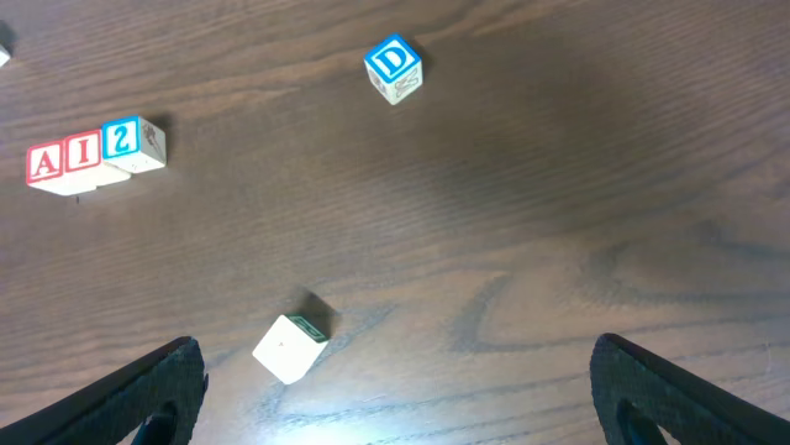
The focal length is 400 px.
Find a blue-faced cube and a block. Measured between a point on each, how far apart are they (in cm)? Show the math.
Blue-faced cube: at (132, 150), depth ≈ 28.4 cm
Block: at (393, 62), depth ≈ 27.5 cm
Difference across the image ≈ 19.5 cm
Depth difference = 28.4 - 27.5 = 0.9 cm
Distance = √(difference across the image² + depth difference²) = √(19.5² + 0.9²) = 19.5 cm
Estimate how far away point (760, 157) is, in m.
0.262
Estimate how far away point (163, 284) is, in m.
0.293
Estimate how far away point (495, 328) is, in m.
0.261
